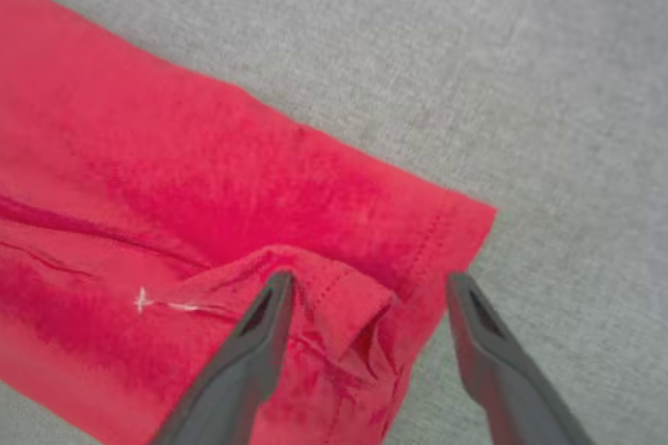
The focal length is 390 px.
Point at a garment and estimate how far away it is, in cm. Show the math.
Pixel: (88, 193)
Opposite edges: (34, 398), (188, 71)
Size in the image = sqrt((188 - 34)^2 + (398 - 71)^2) = 361 px
Real size ≈ 14.5 cm
Distance from the camera = focal length * real size / size in the image = 390 * 14.5 / 361 = 15.7 cm
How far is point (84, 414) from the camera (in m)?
0.153
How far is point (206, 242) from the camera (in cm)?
14.4
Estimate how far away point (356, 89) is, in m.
0.145
